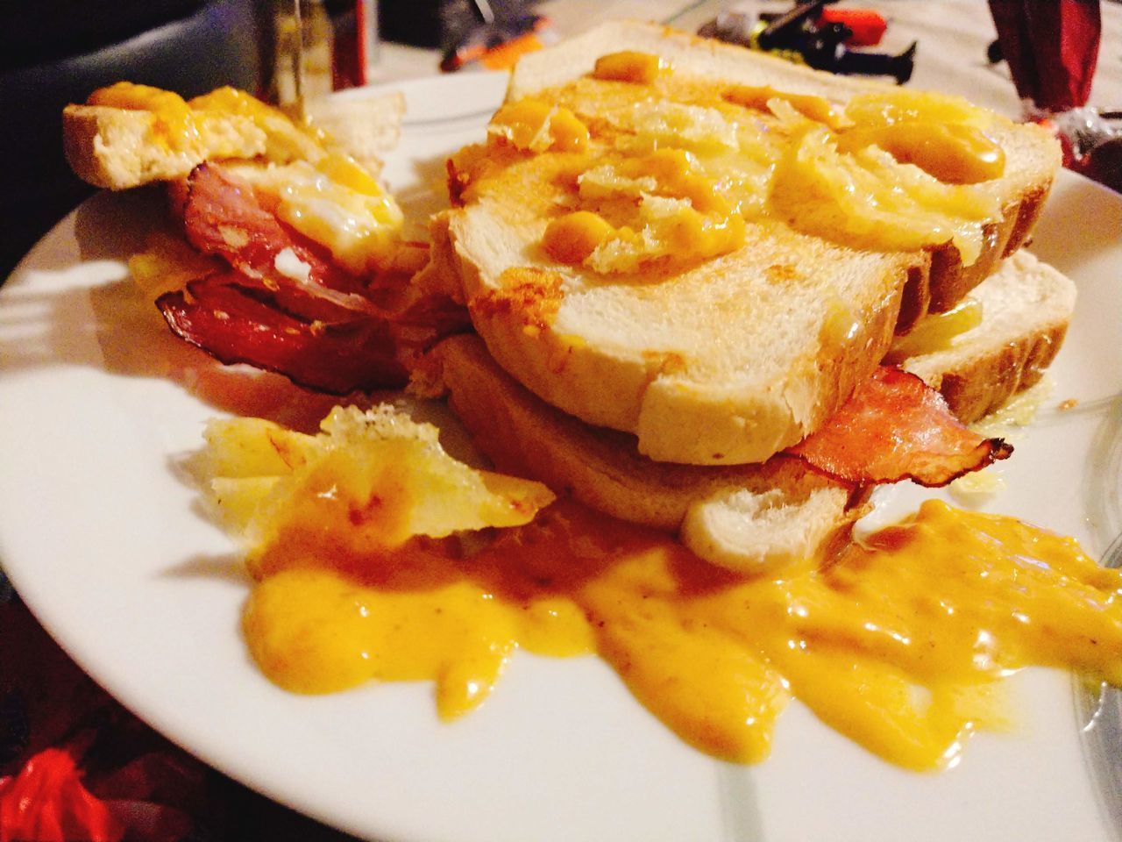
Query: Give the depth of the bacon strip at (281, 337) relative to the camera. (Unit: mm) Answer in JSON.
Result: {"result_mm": 239}
